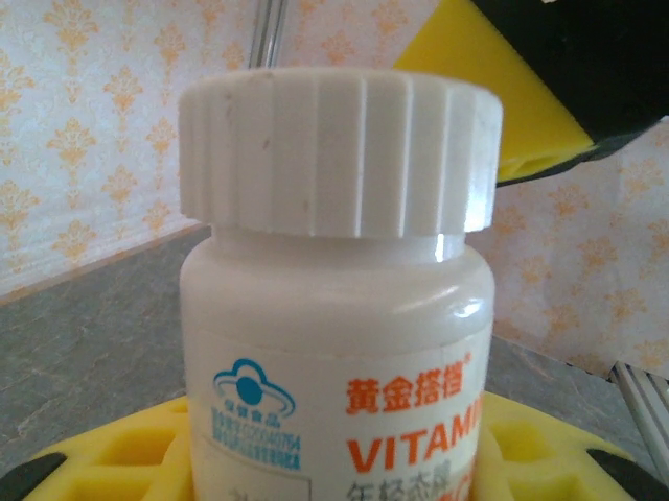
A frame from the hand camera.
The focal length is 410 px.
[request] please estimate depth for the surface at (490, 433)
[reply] Approx. 69 millimetres
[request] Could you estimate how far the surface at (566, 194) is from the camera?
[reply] Approx. 626 millimetres
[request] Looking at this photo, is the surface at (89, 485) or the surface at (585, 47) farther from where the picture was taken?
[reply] The surface at (585, 47)
